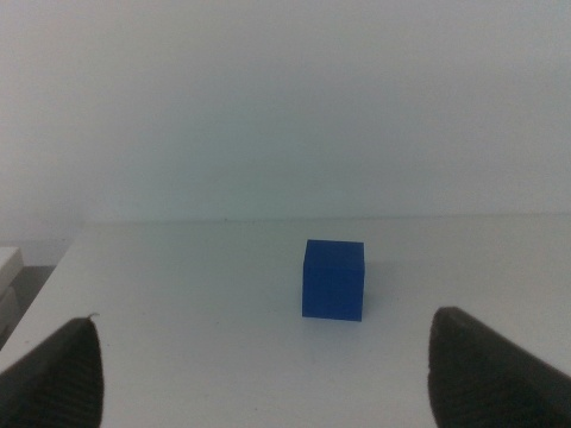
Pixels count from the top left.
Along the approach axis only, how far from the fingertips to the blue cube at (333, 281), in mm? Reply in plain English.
Looking down the gripper's axis, the fingertips are behind the blue cube at (333, 281) by 295 mm.
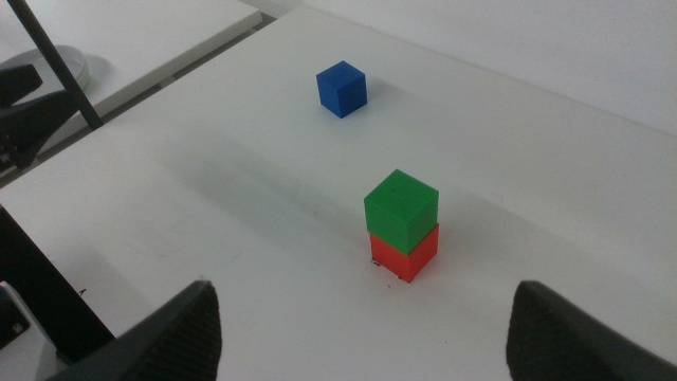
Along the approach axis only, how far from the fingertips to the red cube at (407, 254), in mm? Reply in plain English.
Looking down the gripper's axis, the fingertips are behind the red cube at (407, 254) by 308 mm.
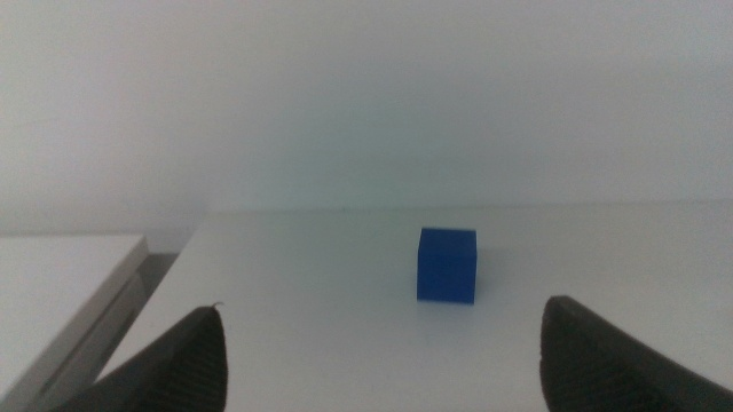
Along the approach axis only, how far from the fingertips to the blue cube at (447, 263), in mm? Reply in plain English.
Looking down the gripper's axis, the fingertips are behind the blue cube at (447, 263) by 297 mm.
